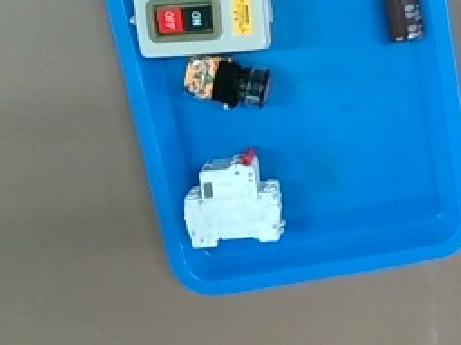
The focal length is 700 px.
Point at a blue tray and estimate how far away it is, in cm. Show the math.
Location: (358, 132)
Endpoints: (132, 107), (452, 48)
Apparent span = √((452 − 132)² + (107 − 48)²) = 325 px
Physical span ≈ 26.1 cm
Depth = focal length × physical span ÷ apparent span = 700 × 26.1 ÷ 325 = 56.2 cm
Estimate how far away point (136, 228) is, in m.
0.62
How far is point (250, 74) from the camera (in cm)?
56.5
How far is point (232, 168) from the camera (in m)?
0.57
